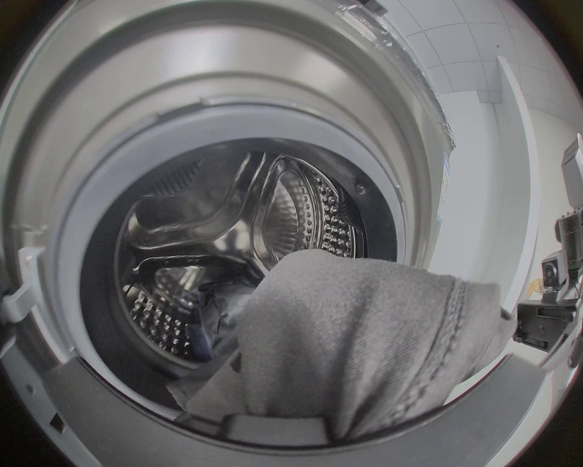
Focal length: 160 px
(1) What's the range from the camera to pixel (201, 112)? No need to be exact.
Solution: about 5 cm
(2) What's the range from the camera to pixel (228, 311)? No need to be exact.
Solution: about 26 cm
(3) What's the range from the camera to pixel (264, 263)? No need to be exact.
Solution: about 39 cm
(4) What's the range from the camera to pixel (212, 295)? No need to be exact.
Solution: about 31 cm
(5) What's the range from the camera to pixel (209, 102)? No need to be exact.
Solution: about 5 cm
